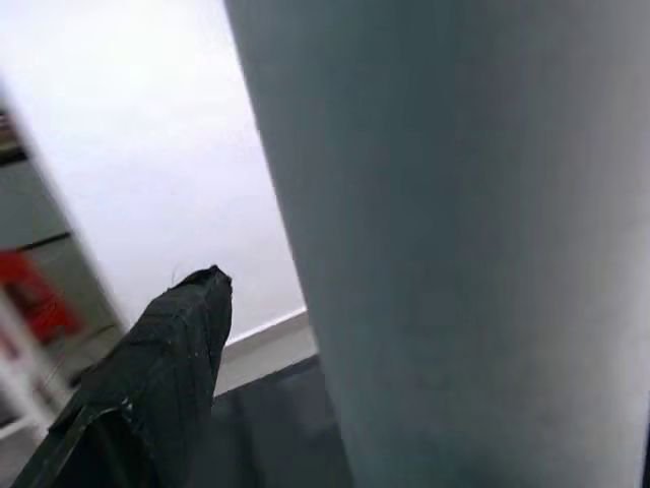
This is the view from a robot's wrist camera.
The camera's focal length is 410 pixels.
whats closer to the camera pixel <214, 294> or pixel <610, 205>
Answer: pixel <610, 205>
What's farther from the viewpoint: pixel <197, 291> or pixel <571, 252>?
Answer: pixel <197, 291>
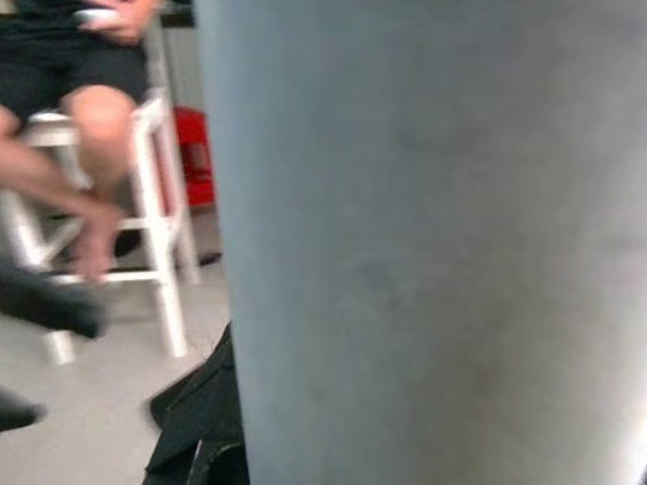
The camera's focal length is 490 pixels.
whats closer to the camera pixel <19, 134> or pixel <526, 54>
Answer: pixel <526, 54>
